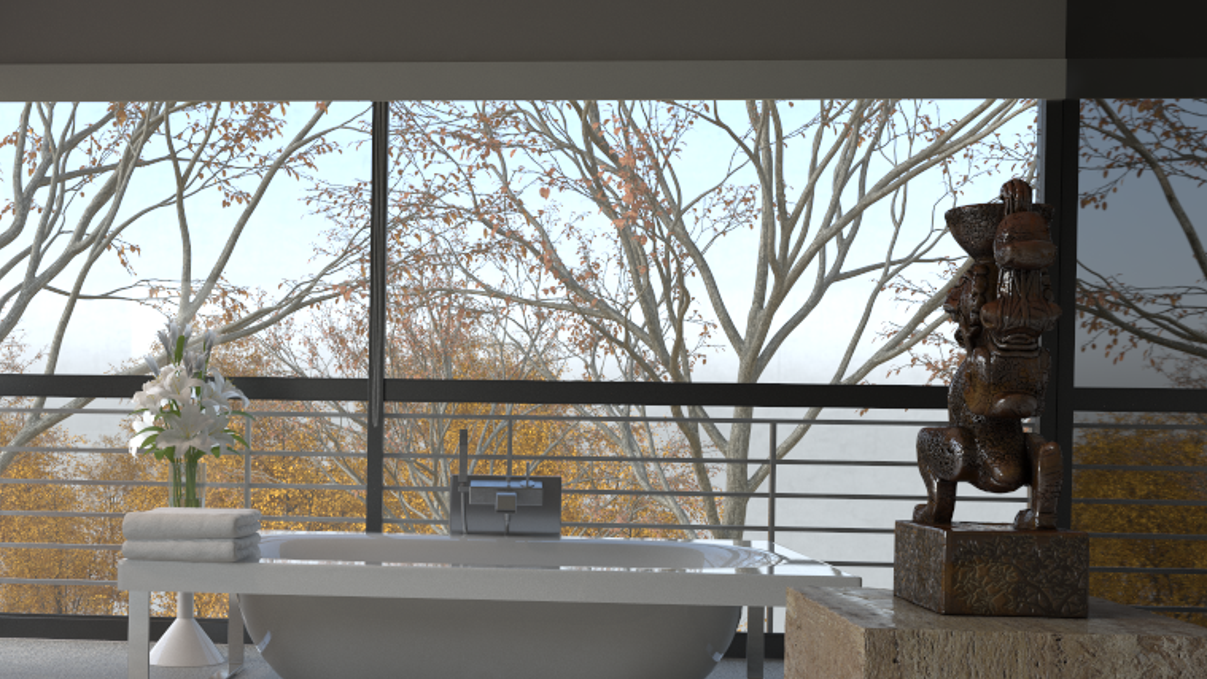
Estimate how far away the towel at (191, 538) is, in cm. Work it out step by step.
Opposite edges: (123, 534), (260, 536)
True size ≈ 38.0 cm
Size in the image = √((260 - 123)² + (536 - 534)²) = 137 px
Focal length ≈ 1410 px
Depth = focal length × true size / size in the image = 1410 × 38.0 / 137 = 391.1 cm
